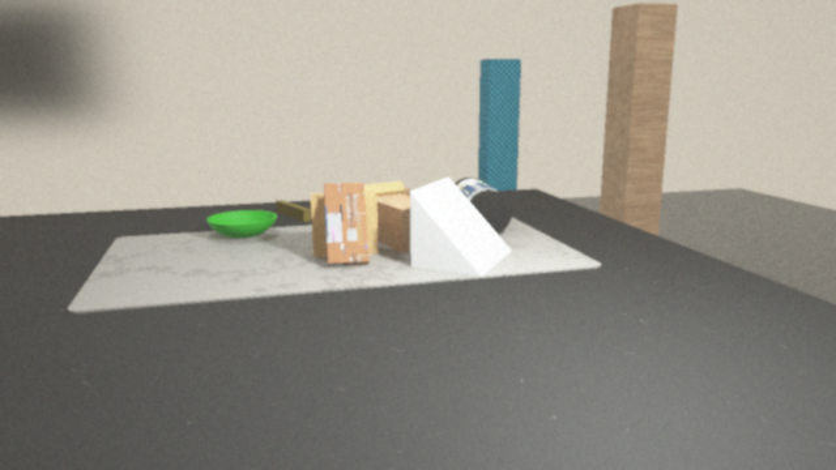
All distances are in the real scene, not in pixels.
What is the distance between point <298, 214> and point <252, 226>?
15.3 cm

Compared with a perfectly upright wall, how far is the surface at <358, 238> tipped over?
31°

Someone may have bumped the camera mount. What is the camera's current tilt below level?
14°

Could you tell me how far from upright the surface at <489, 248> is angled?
44°

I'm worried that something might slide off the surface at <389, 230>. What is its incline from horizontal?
90°

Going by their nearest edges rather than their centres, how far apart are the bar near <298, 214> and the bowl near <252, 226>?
7.0 cm

